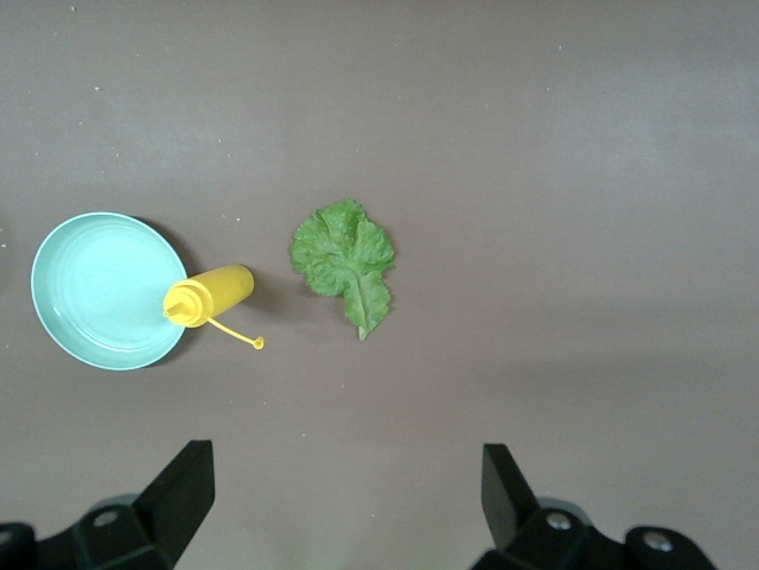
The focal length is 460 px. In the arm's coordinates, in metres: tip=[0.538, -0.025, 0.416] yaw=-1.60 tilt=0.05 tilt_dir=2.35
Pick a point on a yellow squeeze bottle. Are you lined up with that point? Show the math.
Yellow squeeze bottle: at (196, 299)
Where the gripper would land: (381, 285)
Error right in the picture: about -0.170 m
Error up in the picture: about 0.009 m, ignoring height (the point only appears below the landing spot because of the viewpoint)
Picture right, in the arm's axes = (cos(yaw), sin(yaw)) = (cos(-1.60), sin(-1.60)) = (-0.029, -1.000)
Picture up, in the arm's axes = (-sin(yaw), cos(yaw)) = (1.000, -0.029)
Move = error right * picture right + error up * picture up = -0.170 * (-0.029, -1.000) + 0.009 * (1.000, -0.029) = (0.014, 0.170) m
Target = tip + move = (0.538, -0.025) + (0.014, 0.170) = (0.552, 0.145) m
Length of the move = sqrt(0.014^2 + 0.170^2) = 0.171 m
Lined up (within 0.02 m)? 0.171 >= 0.02, so no
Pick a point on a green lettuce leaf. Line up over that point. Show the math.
Green lettuce leaf: at (340, 249)
Where the gripper would land: (381, 285)
Error right in the picture: about -0.048 m
Error up in the picture: about 0.045 m
Picture right, in the arm's axes = (cos(yaw), sin(yaw)) = (cos(-1.60), sin(-1.60)) = (-0.029, -1.000)
Picture up, in the arm's axes = (-sin(yaw), cos(yaw)) = (1.000, -0.029)
Move = error right * picture right + error up * picture up = -0.048 * (-0.029, -1.000) + 0.045 * (1.000, -0.029) = (0.046, 0.047) m
Target = tip + move = (0.538, -0.025) + (0.046, 0.047) = (0.584, 0.022) m
Length of the move = sqrt(0.046^2 + 0.047^2) = 0.066 m
Lined up before the move (within 0.02 m)? 0.066 >= 0.02, so no
